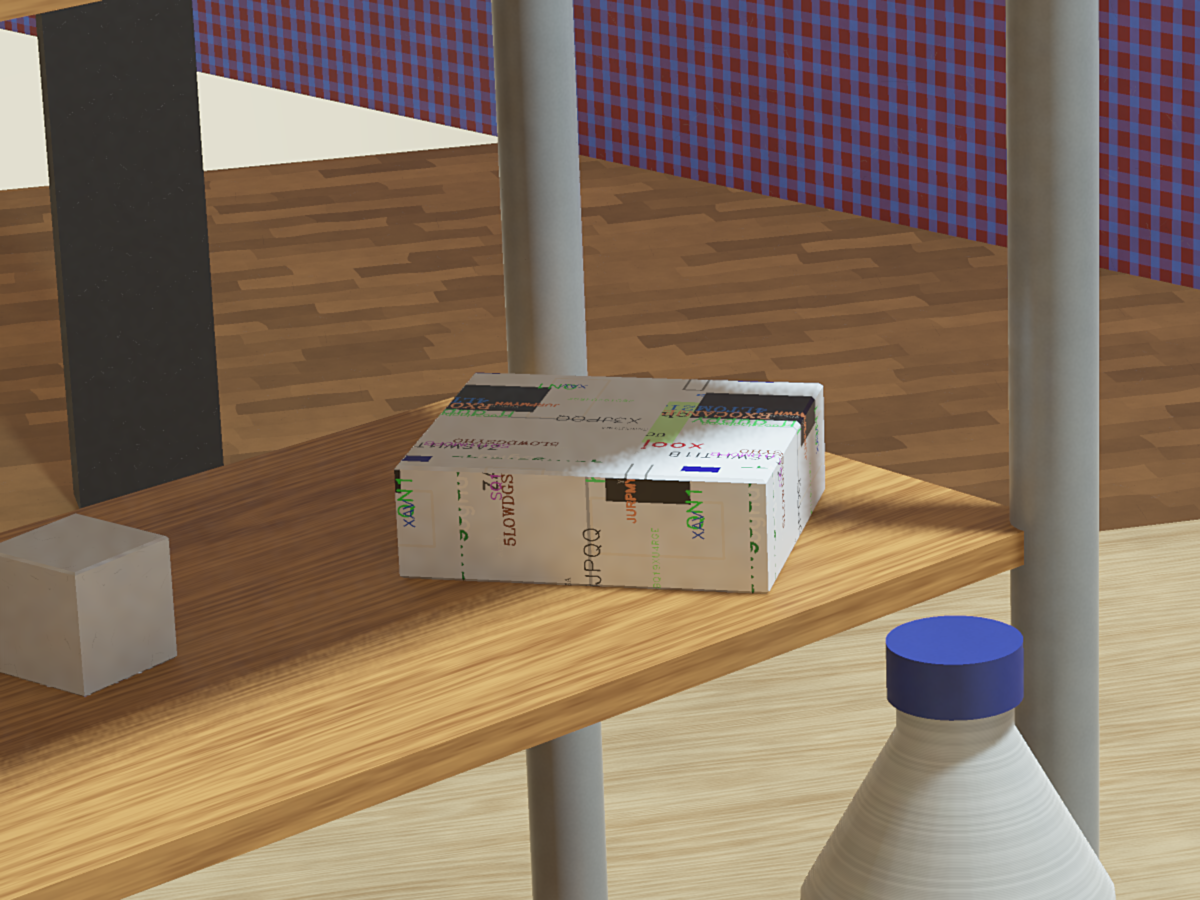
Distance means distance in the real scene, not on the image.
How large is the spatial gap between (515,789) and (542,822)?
18.0 centimetres

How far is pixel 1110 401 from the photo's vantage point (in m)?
4.531

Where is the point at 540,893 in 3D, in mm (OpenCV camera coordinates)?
(-17, 124, 1205)

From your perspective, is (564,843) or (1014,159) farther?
(564,843)

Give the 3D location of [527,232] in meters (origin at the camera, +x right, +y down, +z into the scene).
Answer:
(-0.019, -0.058, 1.142)

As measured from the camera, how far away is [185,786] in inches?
35.22

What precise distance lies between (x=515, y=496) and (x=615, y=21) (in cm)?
453.3

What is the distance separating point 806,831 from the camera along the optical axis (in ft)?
4.383

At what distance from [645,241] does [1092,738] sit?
13.665 ft

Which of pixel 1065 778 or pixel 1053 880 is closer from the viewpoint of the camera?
pixel 1053 880

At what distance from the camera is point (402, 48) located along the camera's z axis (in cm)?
580.7

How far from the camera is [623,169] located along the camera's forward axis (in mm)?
5526

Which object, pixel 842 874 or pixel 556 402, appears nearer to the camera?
pixel 842 874

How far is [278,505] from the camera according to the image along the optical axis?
3.491ft

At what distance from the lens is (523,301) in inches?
45.22

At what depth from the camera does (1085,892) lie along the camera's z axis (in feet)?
3.079

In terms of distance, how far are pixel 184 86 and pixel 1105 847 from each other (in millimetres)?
2971
